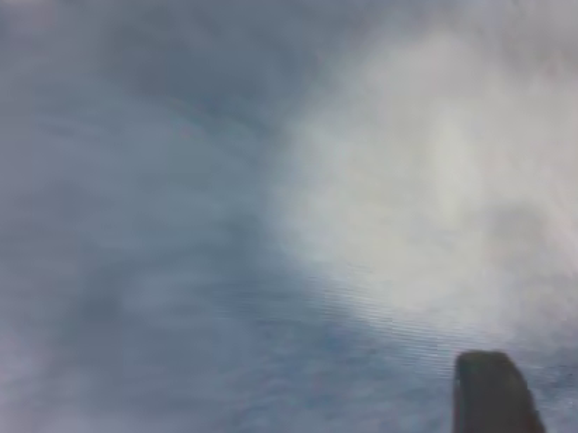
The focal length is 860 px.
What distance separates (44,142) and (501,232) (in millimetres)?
119

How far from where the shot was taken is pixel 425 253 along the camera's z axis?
221mm

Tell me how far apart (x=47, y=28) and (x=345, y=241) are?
0.094 meters

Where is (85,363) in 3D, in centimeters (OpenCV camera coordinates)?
(-5.2, 3.7, 22.1)

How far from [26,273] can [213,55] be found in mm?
73

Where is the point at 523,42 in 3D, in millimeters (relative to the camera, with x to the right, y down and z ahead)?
(61, -45, 221)

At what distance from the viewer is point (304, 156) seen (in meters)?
0.222

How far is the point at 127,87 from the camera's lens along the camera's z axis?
8.79 inches

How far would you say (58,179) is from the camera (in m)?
0.223

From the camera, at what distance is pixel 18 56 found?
0.223 meters

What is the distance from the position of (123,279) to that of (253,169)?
1.72 inches

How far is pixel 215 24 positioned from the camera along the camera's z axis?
223mm

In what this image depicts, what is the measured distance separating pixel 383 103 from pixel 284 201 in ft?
0.118

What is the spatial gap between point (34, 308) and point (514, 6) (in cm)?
14.5

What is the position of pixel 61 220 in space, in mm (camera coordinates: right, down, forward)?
(-58, 1, 223)

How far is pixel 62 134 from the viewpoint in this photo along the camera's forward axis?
22.3 cm

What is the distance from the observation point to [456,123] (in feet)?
0.726

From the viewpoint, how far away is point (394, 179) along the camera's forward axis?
222 millimetres
